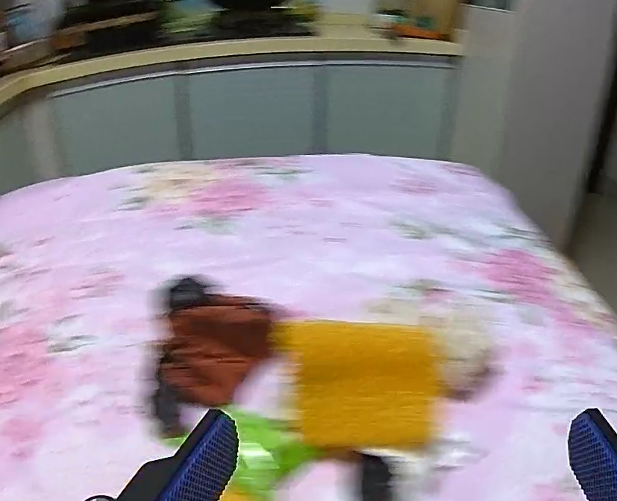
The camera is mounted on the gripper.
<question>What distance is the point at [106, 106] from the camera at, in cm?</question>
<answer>It's 107 centimeters away.</answer>
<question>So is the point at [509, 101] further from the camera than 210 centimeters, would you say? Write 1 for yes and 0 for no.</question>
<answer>0</answer>
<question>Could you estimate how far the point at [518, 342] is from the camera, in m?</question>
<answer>The point at [518, 342] sits about 0.29 meters away.</answer>
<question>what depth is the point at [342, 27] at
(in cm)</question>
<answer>The point at [342, 27] sits about 141 centimeters away.</answer>
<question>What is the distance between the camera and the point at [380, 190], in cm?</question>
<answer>Estimated at 49 centimeters.</answer>
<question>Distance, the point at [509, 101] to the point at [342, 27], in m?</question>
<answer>0.69 meters or so.</answer>
